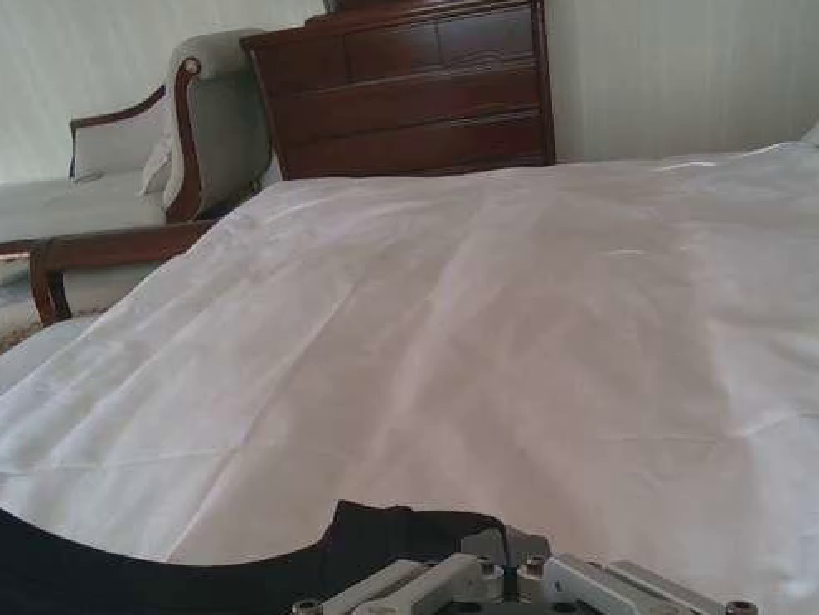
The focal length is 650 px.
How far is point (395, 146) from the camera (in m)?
2.597
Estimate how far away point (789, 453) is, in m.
0.418
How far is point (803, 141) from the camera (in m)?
1.143
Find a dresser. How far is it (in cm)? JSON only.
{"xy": [408, 87], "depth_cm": 247.6}
